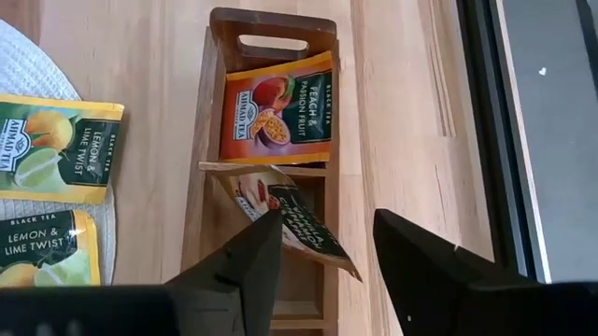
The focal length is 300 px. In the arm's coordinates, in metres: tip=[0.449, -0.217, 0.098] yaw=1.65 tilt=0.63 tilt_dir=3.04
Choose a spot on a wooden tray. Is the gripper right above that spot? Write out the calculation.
Wooden tray: at (207, 177)
Going straight down, the gripper lands at: (319, 226)
Gap right in the image ≈ -0.056 m
Gap up in the image ≈ 0.028 m
Image right, in the arm's axes = (cos(yaw), sin(yaw)) = (cos(1.65), sin(1.65)) = (-0.079, 0.997)
Image up, in the arm's axes = (-sin(yaw), cos(yaw)) = (-0.997, -0.079)
Move = gap right · image right + gap up · image up = -0.056 · (-0.079, 0.997) + 0.028 · (-0.997, -0.079) = (-0.023, -0.058) m
Goal = tip + move = (0.449, -0.217) + (-0.023, -0.058) = (0.426, -0.275) m
Distance to move = √((-0.023)² + (-0.058)²) = 0.062 m
Lined up (within 0.02 m)? 0.062 ≥ 0.02, so no
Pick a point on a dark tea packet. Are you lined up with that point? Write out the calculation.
Dark tea packet: at (298, 217)
Going straight down, the gripper lands at: (319, 226)
Gap right in the image ≈ -0.010 m
Gap up in the image ≈ 0.005 m
Image right, in the arm's axes = (cos(yaw), sin(yaw)) = (cos(1.65), sin(1.65)) = (-0.079, 0.997)
Image up, in the arm's axes = (-sin(yaw), cos(yaw)) = (-0.997, -0.079)
Move = gap right · image right + gap up · image up = -0.010 · (-0.079, 0.997) + 0.005 · (-0.997, -0.079) = (-0.004, -0.010) m
Goal = tip + move = (0.449, -0.217) + (-0.004, -0.010) = (0.445, -0.227) m
Distance to move = √((-0.004)² + (-0.010)²) = 0.011 m
Lined up (within 0.02 m)? 0.011 < 0.02, so yes
